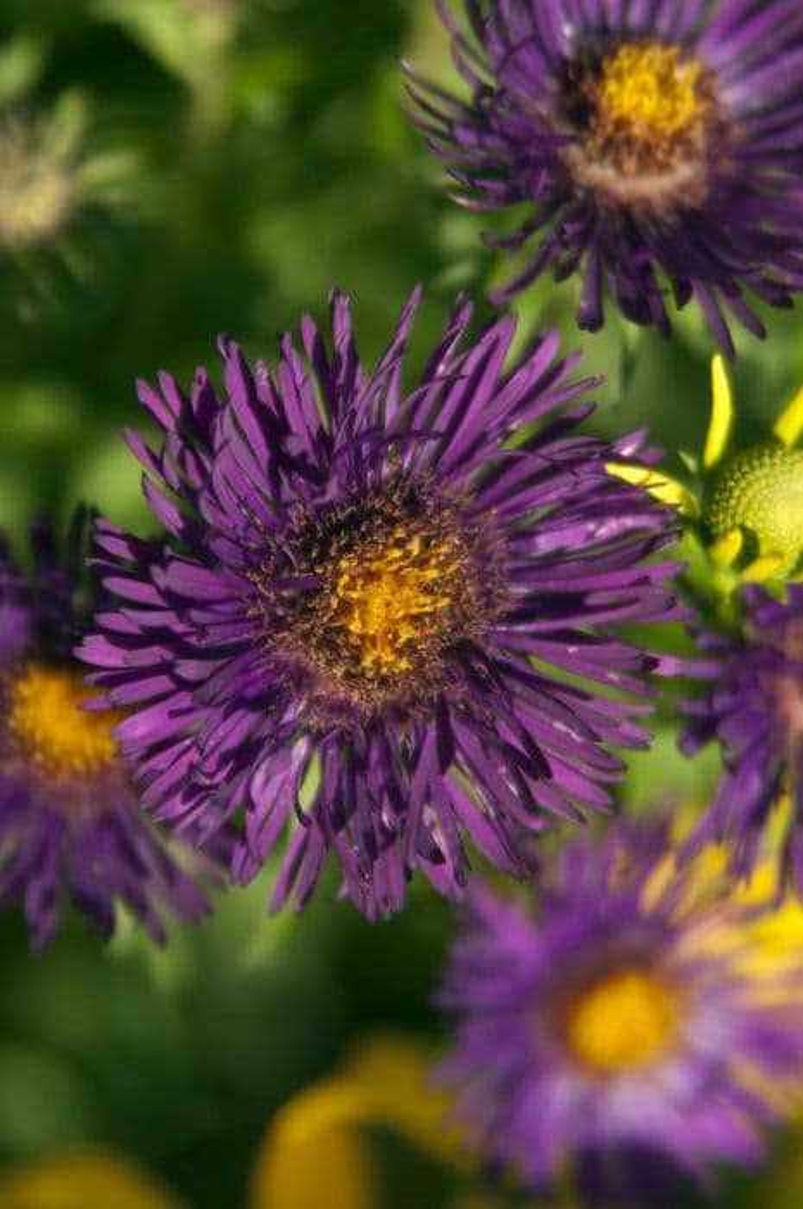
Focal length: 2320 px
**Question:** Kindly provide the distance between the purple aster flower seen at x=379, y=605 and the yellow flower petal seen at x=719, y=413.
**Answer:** 26 mm.

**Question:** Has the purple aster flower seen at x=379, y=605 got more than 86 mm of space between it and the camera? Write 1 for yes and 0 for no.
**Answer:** 1

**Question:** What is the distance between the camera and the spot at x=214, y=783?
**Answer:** 144 mm.

